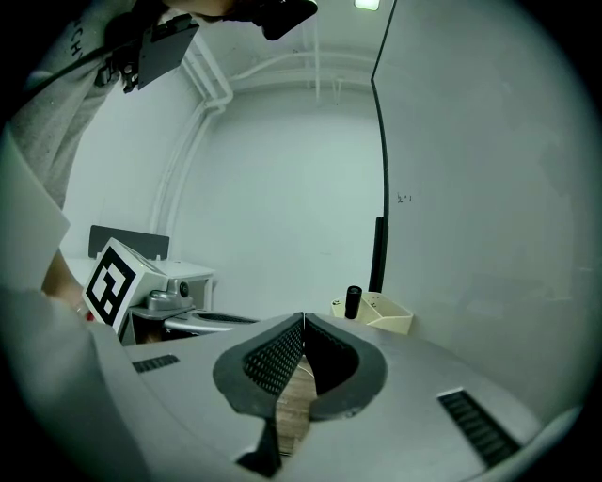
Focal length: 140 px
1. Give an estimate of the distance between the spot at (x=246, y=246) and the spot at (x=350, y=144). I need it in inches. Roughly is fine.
67 in
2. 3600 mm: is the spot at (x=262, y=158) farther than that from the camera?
no
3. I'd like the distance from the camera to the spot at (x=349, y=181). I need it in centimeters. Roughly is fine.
143 cm
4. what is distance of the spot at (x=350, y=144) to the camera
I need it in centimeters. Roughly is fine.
147 cm
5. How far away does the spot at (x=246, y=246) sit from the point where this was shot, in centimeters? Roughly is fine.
148 cm
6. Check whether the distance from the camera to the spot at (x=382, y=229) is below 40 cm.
yes
